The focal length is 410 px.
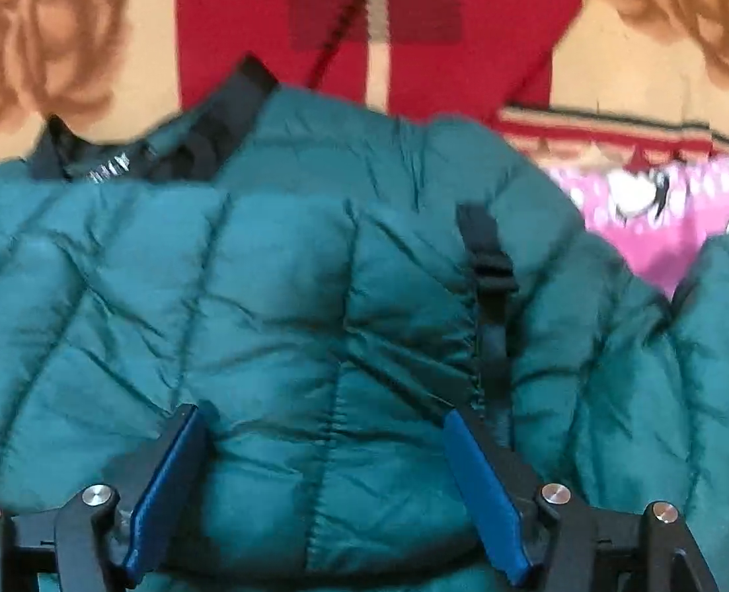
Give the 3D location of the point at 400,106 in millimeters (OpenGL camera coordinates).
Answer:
(23, 109, -218)

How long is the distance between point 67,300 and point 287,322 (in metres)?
0.08

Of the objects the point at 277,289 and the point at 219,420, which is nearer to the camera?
the point at 219,420

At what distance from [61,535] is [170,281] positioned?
0.308 feet

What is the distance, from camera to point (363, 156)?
0.18m

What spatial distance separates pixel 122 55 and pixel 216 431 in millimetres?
247

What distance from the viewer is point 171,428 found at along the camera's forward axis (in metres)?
0.09

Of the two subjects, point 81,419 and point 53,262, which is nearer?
point 81,419

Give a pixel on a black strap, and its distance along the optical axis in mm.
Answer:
(490,287), 130 mm

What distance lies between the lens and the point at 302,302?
127 mm

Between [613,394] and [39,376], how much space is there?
181 millimetres

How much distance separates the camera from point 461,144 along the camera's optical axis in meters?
0.18

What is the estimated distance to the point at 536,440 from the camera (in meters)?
0.11

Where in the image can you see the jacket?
(249, 314)

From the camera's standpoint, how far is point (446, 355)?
125 mm

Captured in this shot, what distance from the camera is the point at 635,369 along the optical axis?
109mm

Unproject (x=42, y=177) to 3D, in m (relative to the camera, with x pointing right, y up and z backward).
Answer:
(-0.191, 0.075, -0.182)

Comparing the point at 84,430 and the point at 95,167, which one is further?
the point at 95,167

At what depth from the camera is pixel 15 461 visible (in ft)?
0.26
